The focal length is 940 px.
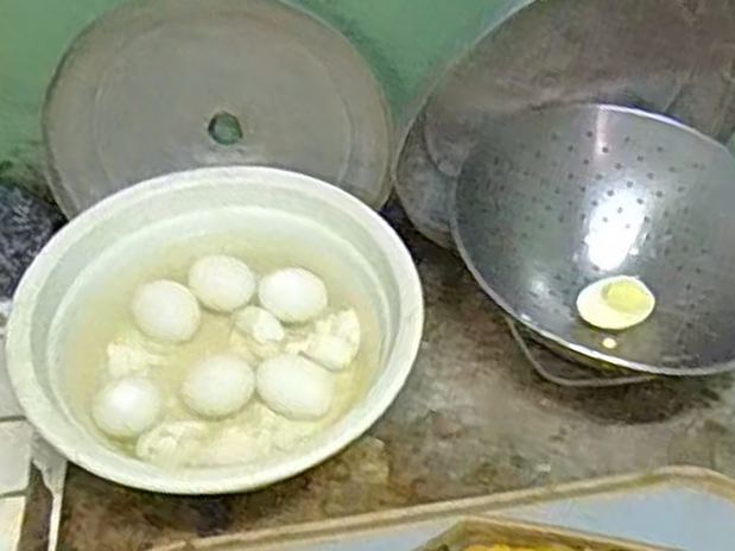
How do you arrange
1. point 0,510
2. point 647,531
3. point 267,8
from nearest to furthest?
1. point 647,531
2. point 267,8
3. point 0,510

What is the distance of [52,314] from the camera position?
61.3 centimetres

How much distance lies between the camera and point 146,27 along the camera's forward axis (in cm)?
63.6

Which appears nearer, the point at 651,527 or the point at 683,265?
the point at 651,527

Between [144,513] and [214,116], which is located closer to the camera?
[144,513]

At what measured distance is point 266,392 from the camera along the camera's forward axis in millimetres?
628

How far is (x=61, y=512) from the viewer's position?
60.4 centimetres

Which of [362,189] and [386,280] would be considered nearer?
[386,280]

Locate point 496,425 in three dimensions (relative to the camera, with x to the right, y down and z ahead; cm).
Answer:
(8.9, 10.3, 64.5)

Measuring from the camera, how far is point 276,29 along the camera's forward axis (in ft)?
2.142

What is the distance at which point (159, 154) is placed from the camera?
68.5cm

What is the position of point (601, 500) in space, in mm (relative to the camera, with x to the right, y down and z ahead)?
(149, 144, 596)

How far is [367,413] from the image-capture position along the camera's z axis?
0.548 metres

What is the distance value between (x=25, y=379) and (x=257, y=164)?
22.9cm

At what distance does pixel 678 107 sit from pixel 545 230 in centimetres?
13.4

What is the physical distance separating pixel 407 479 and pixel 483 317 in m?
0.143

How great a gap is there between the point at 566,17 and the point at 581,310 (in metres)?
0.205

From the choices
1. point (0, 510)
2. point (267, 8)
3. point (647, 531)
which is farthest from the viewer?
point (0, 510)

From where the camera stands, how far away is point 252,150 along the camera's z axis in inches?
27.26

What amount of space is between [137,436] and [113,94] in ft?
0.766

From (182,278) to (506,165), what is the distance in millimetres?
250

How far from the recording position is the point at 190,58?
655 millimetres

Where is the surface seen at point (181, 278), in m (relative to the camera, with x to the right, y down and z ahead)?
(-0.132, 0.002, 0.672)
